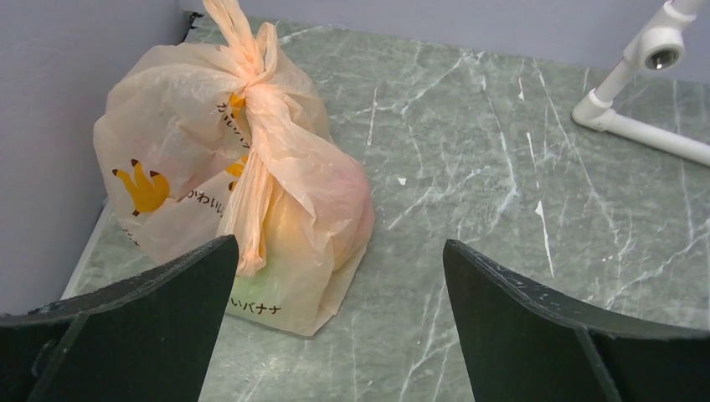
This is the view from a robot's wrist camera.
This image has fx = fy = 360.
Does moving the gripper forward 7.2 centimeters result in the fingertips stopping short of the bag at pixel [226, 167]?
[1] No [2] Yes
2
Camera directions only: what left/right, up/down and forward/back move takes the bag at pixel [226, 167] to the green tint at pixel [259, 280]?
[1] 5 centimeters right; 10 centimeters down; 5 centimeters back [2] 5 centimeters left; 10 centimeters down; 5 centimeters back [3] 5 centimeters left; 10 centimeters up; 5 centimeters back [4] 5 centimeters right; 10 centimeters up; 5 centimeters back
1
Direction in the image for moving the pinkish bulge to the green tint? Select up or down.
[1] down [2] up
1
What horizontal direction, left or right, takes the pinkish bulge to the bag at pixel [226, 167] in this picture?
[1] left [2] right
1
